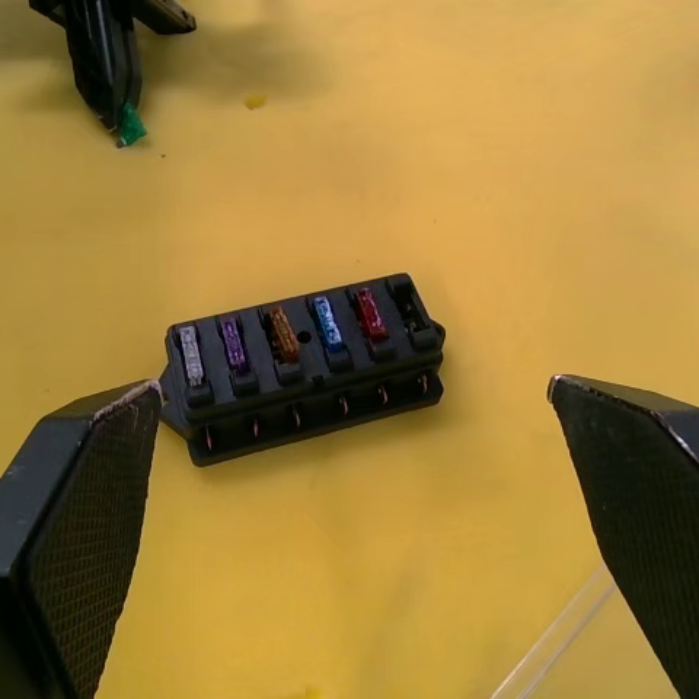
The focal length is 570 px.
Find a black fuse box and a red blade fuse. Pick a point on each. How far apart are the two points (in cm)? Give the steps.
Black fuse box: at (297, 385), depth: about 18.3 cm
Red blade fuse: at (372, 324), depth: about 19.2 cm
Offset in the image plane: about 3.2 cm
Depth offset = 19.2 - 18.3 = 0.9 cm
Total distance = sqrt(offset in the image plane^2 + depth offset^2) = sqrt(3.2^2 + 0.9^2) = 3.3 cm
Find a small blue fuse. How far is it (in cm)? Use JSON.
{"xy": [324, 309], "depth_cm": 19.6}
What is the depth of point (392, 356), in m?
0.190
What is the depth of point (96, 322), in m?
0.227
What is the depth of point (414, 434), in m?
0.211
